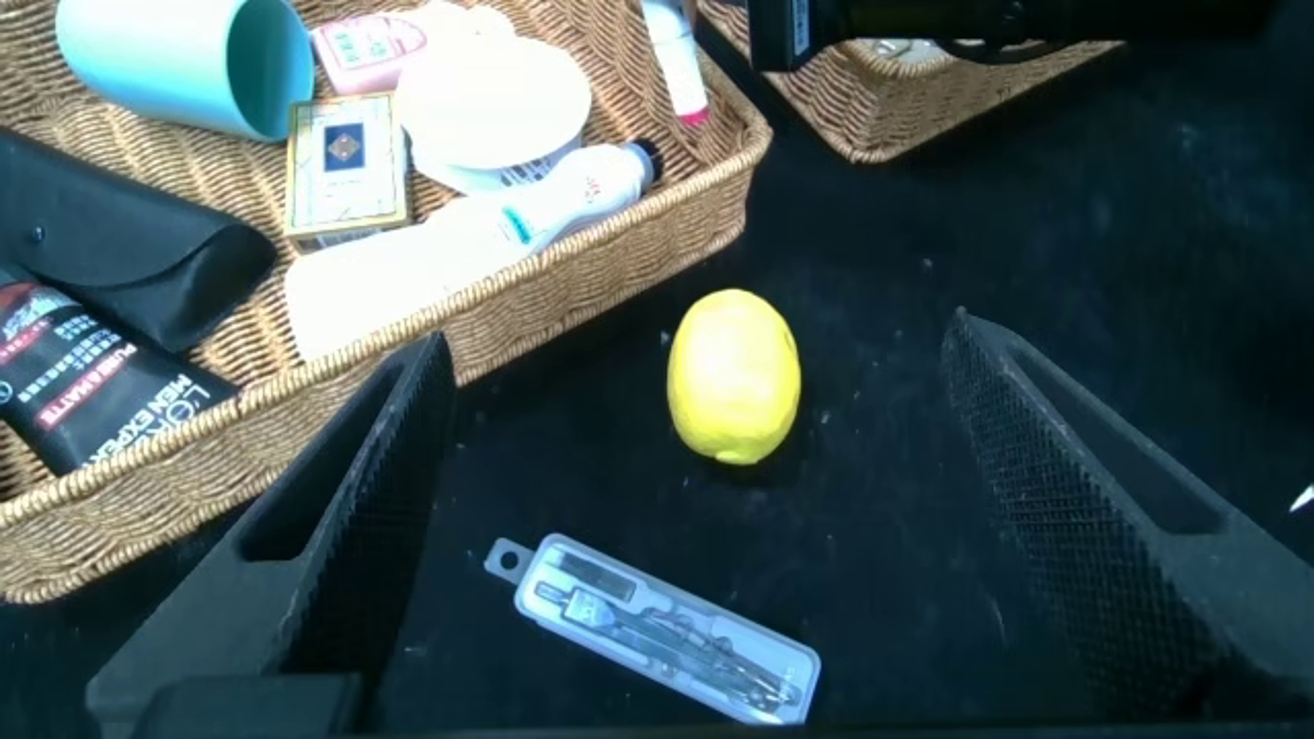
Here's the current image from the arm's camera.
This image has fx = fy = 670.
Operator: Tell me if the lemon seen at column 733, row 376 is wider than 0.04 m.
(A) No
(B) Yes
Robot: (B)
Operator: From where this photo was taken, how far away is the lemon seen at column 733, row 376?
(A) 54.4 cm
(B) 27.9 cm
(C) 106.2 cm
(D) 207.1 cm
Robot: (B)
